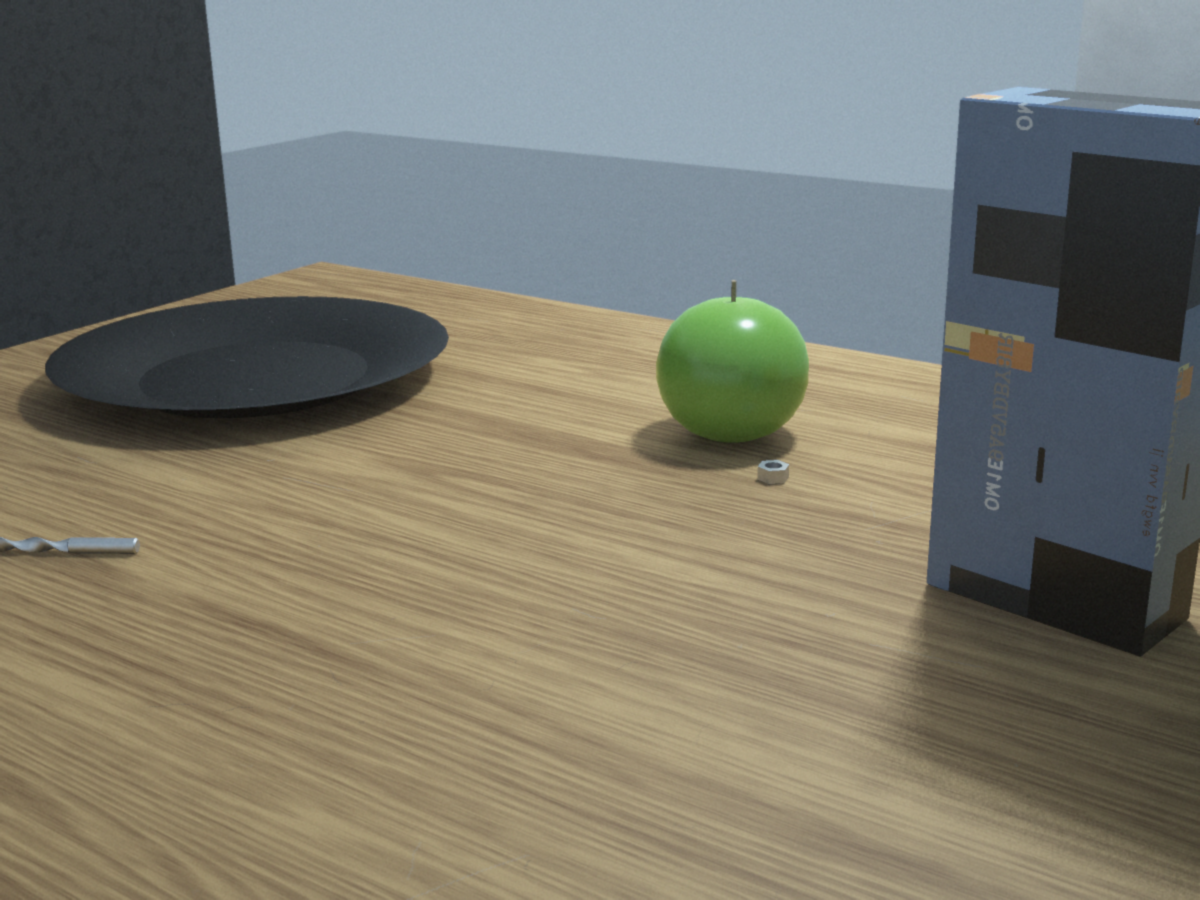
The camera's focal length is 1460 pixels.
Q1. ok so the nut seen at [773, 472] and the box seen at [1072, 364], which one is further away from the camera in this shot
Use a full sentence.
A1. Comparing the nut seen at [773, 472] with the box seen at [1072, 364], the object at greater depth is the nut.

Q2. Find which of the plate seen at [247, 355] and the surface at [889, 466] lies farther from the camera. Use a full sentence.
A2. Between the plate seen at [247, 355] and the surface at [889, 466], the more distant from the lens is the plate seen at [247, 355].

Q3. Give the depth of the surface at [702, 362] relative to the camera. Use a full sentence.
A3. As far as I can tell, the surface at [702, 362] is 0.683 m from the camera.

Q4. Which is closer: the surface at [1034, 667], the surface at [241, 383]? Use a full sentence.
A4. In the depth comparison of the surface at [1034, 667] and the surface at [241, 383], the closer one is the surface at [1034, 667].

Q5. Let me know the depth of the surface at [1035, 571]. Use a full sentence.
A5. The distance between the lens and the surface at [1035, 571] is 0.531 m.

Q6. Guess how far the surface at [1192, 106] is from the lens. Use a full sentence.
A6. From the viewpoint of this photo, the surface at [1192, 106] is 0.472 m away.

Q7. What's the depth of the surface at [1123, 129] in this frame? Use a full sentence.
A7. In this image, the depth of the surface at [1123, 129] is roughly 0.465 m.

